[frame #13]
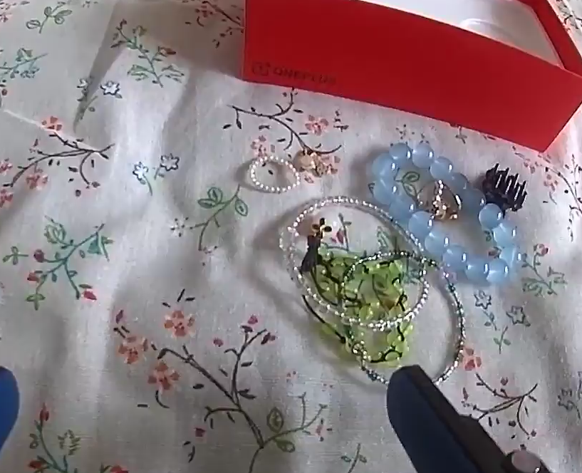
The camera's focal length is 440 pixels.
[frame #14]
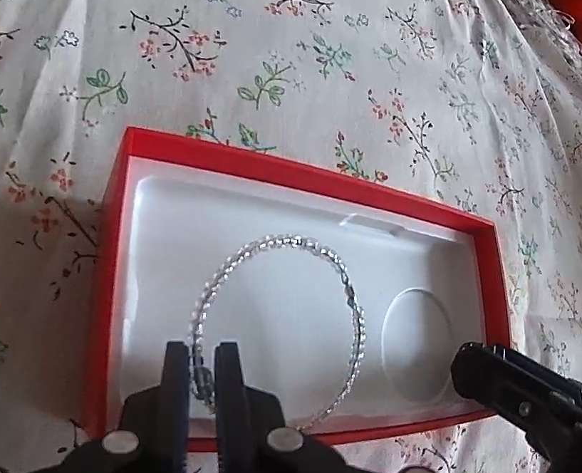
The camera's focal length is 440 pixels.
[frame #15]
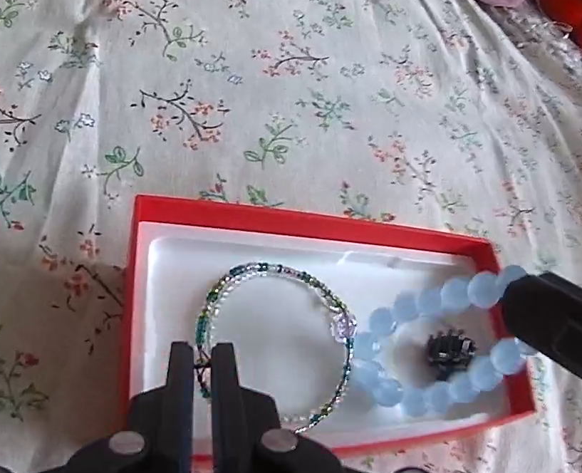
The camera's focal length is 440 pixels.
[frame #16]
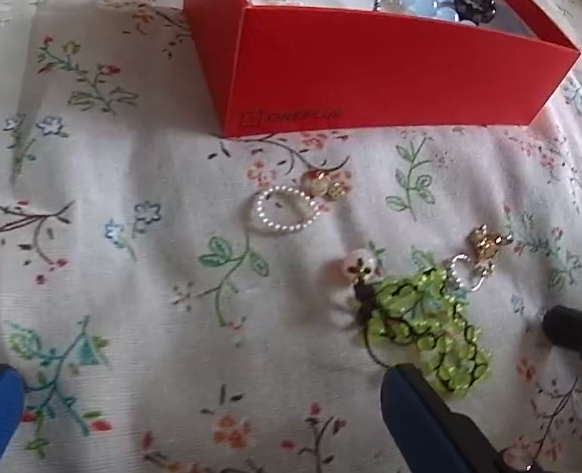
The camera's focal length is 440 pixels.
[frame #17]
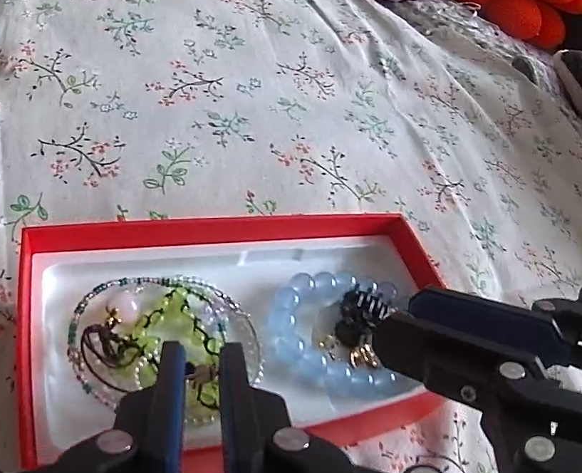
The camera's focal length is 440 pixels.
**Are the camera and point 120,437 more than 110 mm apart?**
No.

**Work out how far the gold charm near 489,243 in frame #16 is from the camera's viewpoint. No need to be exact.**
The camera is 173 mm from the gold charm near 489,243 in frame #16.

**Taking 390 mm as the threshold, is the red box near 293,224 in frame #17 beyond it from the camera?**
No.

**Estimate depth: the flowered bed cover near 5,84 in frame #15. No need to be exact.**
About 205 mm from the camera.

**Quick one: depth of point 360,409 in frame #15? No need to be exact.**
About 164 mm from the camera.

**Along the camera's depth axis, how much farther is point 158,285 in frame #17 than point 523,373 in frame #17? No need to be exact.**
69 mm farther.

